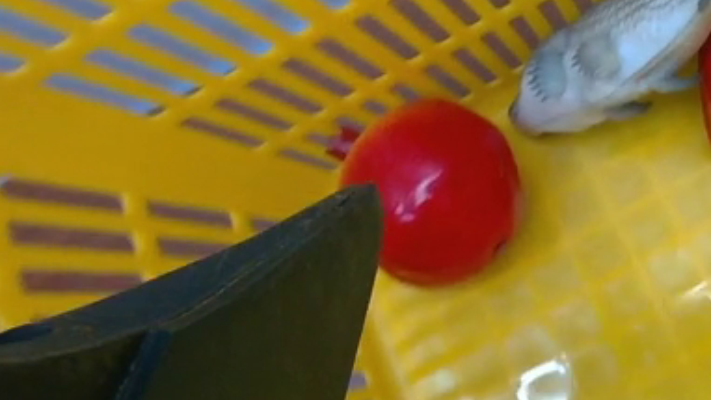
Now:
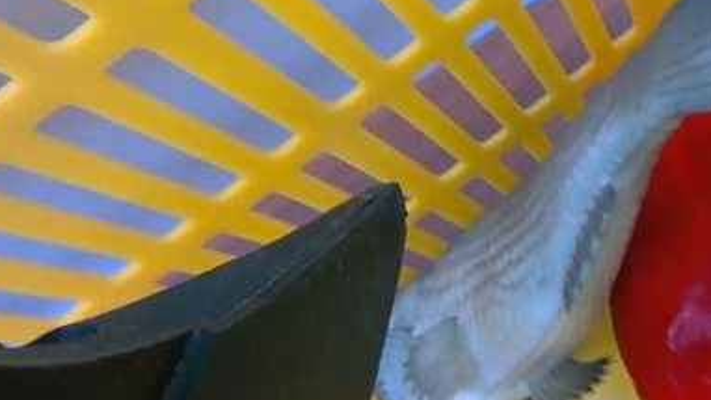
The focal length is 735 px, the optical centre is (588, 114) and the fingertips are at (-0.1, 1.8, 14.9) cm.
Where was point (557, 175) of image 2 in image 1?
out of view
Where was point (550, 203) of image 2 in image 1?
out of view
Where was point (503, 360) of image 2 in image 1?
[642, 55]
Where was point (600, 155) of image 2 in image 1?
out of view
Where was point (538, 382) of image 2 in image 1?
[655, 86]
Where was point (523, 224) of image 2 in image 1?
out of view
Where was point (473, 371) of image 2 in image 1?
[616, 67]
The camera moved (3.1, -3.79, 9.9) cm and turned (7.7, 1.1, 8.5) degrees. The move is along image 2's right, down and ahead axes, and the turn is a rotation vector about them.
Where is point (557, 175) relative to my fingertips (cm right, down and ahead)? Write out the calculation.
Same point in image 1: out of view, so can't triangulate
Depth ≈ 14.4 cm
Right of the camera = (x - centre x) × depth / focal length = (557 - 588) × 14.4 / 735 = -0.6 cm
Down from the camera = (y - centre y) × depth / focal length = (175 - 114) × 14.4 / 735 = 1.2 cm
Offset = (right, down, depth) - fingertips = (-0.6, 1.2, 14.4) - (-0.1, 1.8, 14.9) = (-0.5, -0.6, -0.5) cm
Would the fingertips close on that exact spot? yes
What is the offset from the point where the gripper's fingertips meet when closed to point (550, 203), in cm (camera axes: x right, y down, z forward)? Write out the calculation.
Same point in image 1: out of view, so can't triangulate
Depth ≈ 14.4 cm
Right of the camera = (x - centre x) × depth / focal length = (550 - 588) × 14.4 / 735 = -0.7 cm
Down from the camera = (y - centre y) × depth / focal length = (203 - 114) × 14.4 / 735 = 1.7 cm
Offset = (right, down, depth) - fingertips = (-0.7, 1.7, 14.4) - (-0.1, 1.8, 14.9) = (-0.6, -0.1, -0.5) cm
Would the fingertips close on that exact spot? yes
